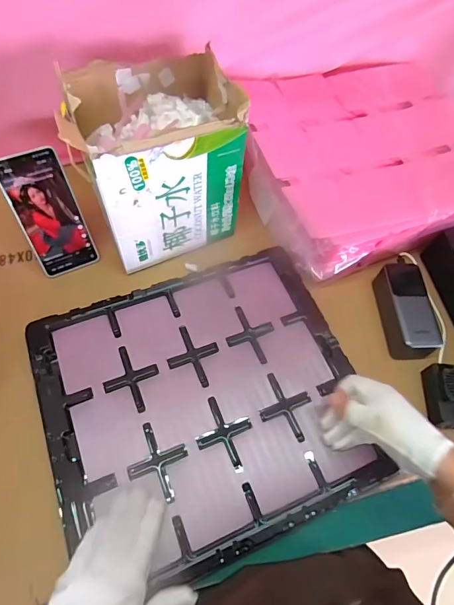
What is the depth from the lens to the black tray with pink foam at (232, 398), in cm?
47.4
